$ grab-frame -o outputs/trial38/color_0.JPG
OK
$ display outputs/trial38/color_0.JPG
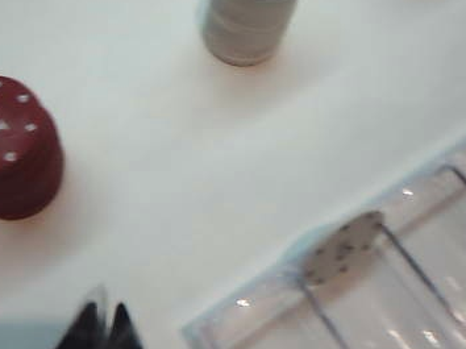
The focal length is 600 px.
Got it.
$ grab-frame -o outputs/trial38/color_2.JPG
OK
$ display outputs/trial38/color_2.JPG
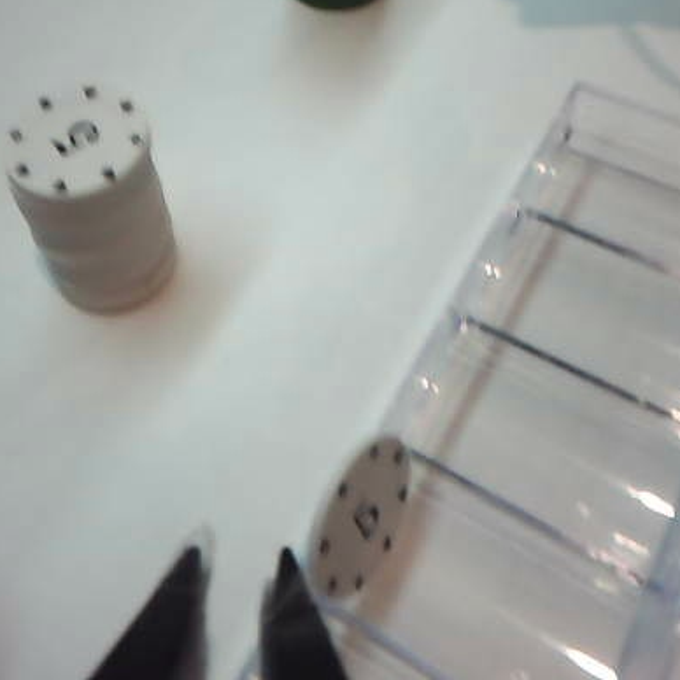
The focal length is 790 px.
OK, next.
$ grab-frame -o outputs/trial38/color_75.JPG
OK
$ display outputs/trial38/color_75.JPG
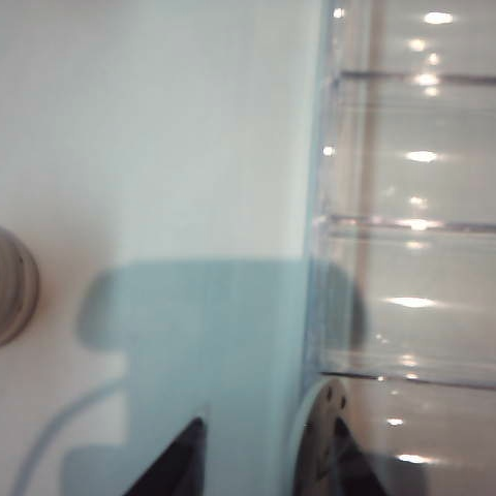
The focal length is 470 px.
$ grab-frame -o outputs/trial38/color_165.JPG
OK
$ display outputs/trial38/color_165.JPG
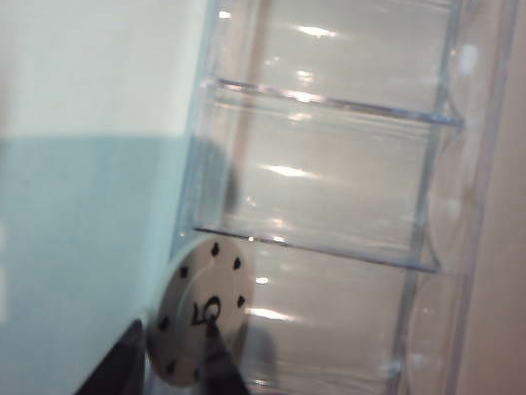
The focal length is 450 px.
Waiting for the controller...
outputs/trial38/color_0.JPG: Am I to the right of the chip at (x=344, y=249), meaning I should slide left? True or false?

false

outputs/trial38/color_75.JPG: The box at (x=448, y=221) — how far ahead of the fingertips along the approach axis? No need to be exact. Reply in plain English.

0.06 m in the pointing direction.

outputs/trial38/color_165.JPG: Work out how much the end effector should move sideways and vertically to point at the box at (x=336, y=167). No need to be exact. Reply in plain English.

It needs 0.05 m to the right and 0.01 m up.

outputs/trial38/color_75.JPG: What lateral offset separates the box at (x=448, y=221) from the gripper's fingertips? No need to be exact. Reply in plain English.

Roughly 0.05 m to the right for the box at (x=448, y=221).

